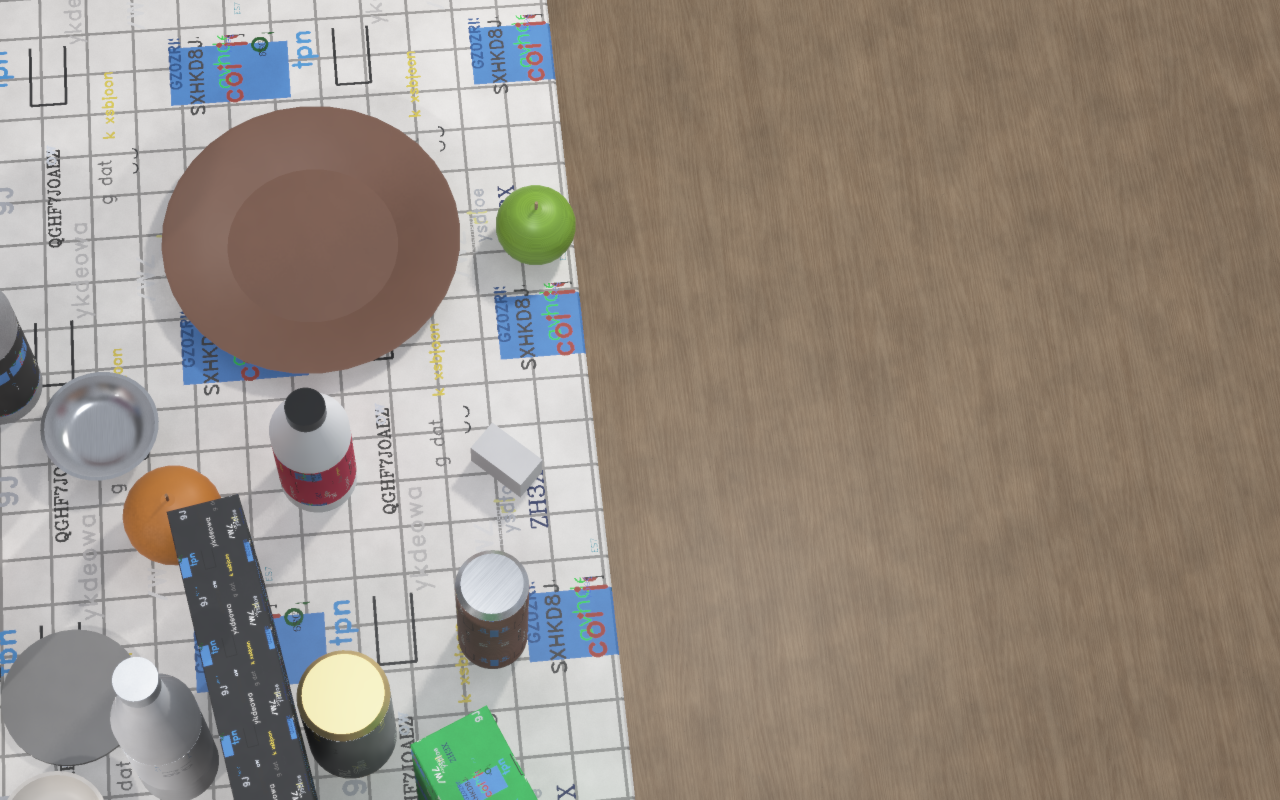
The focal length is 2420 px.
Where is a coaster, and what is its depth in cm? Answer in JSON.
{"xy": [63, 697], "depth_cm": 181.3}
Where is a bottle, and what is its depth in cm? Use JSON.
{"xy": [162, 731], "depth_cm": 164.5}
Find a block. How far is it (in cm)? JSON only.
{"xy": [506, 459], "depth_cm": 187.7}
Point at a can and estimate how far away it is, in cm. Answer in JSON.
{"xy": [492, 609], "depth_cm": 172.1}
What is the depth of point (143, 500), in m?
1.809
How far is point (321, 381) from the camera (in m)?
1.924
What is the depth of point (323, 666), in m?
1.711
